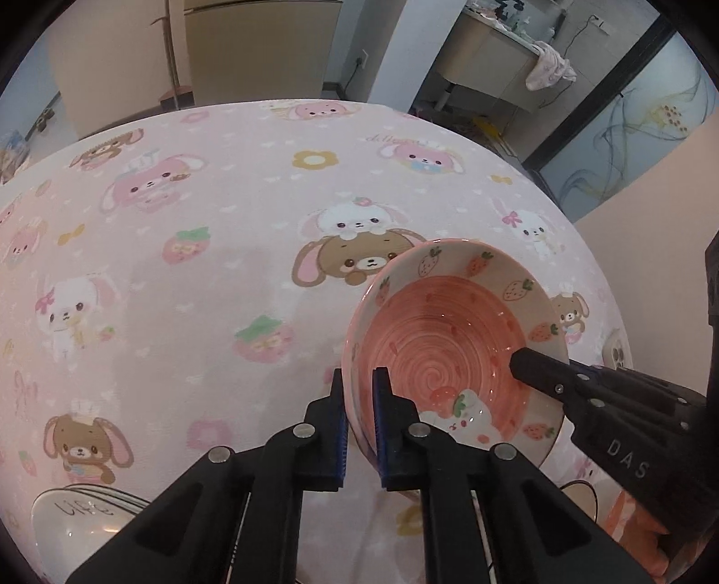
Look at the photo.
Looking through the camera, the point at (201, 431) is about 12 centimetres away.
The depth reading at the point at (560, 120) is 118 centimetres.
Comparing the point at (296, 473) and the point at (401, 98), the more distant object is the point at (401, 98).
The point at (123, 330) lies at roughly 12 centimetres from the camera.
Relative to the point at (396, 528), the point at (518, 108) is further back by 133 centimetres.
